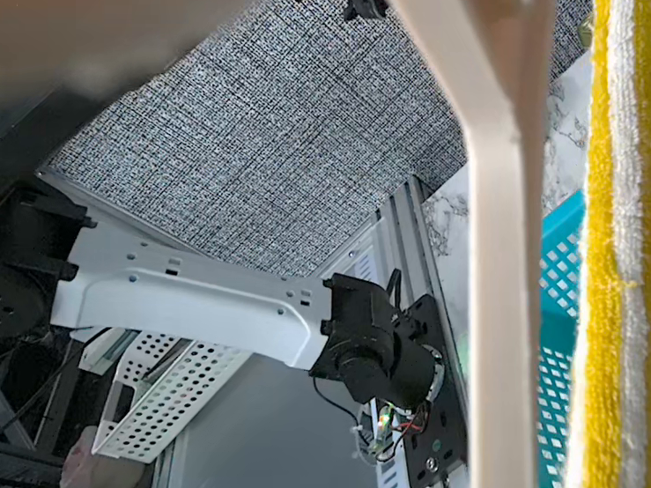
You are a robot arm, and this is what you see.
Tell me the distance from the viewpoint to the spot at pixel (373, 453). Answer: About 25.1 in.
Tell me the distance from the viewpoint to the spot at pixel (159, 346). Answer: About 45.4 in.
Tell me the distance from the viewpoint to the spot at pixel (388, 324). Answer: About 23.3 in.
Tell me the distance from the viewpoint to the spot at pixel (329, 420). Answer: About 29.3 in.
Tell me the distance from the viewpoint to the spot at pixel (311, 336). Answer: About 21.6 in.
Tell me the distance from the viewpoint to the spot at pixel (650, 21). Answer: About 5.5 in.
